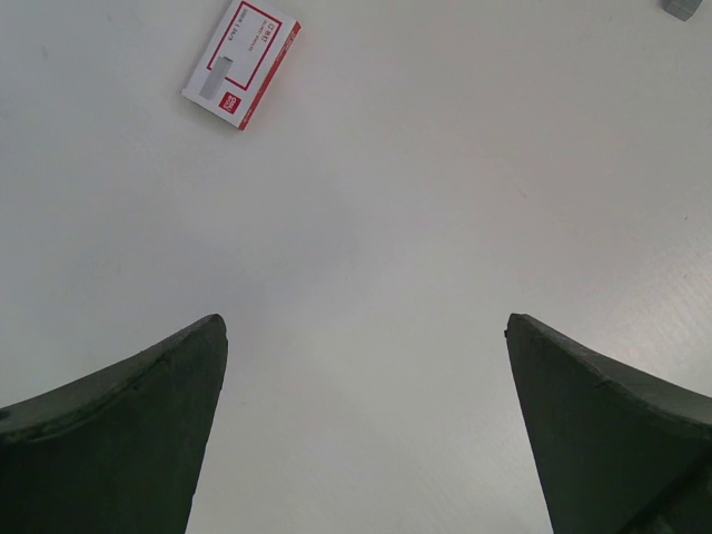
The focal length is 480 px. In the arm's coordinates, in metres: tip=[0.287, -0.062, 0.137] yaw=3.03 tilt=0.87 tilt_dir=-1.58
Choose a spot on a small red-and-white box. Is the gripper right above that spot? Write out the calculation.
Small red-and-white box: pixel (256, 32)
Spot straight below the gripper: (396, 297)
Error right in the image ~ -0.076 m
Error up in the image ~ 0.150 m
Image right, in the arm's axes = (cos(yaw), sin(yaw)) = (cos(3.03), sin(3.03)) = (-0.994, 0.111)
Image up, in the arm's axes = (-sin(yaw), cos(yaw)) = (-0.111, -0.994)
Move = error right * image right + error up * image up = -0.076 * (-0.994, 0.111) + 0.150 * (-0.111, -0.994) = (0.059, -0.158) m
Goal = tip + move = (0.287, -0.062) + (0.059, -0.158) = (0.346, -0.220) m
Distance to move = sqrt(0.059**2 + (-0.158)**2) = 0.169 m
Lined up (within 0.02 m)? 0.169 >= 0.02, so no
